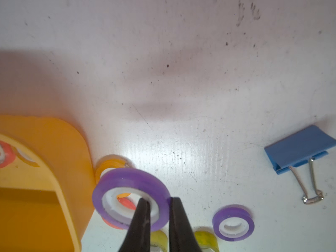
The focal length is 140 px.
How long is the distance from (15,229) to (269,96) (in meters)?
0.355

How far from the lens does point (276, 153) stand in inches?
5.93

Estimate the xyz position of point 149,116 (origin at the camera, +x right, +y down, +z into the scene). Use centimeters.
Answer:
(-2.1, -0.9, 15.5)

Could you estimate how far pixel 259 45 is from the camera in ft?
0.417

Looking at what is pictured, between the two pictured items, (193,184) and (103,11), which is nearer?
(103,11)

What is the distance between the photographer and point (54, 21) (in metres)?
0.127

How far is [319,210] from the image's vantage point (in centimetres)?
18.9

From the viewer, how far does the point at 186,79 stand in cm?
14.0

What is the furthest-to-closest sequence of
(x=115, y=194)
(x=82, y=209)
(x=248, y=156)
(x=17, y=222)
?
(x=17, y=222)
(x=248, y=156)
(x=82, y=209)
(x=115, y=194)

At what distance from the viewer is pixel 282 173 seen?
172 mm

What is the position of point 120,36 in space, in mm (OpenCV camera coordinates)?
(-45, -77, 129)

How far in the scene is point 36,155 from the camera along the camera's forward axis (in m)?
0.107

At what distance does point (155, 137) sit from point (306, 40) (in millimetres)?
162

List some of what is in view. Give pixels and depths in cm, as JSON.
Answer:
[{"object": "purple roll", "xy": [130, 181], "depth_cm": 8.5}]

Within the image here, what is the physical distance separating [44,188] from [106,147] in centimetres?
12.5

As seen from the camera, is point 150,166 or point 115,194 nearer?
point 115,194

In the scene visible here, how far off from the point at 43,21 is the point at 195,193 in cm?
24.0

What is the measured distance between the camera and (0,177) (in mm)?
199
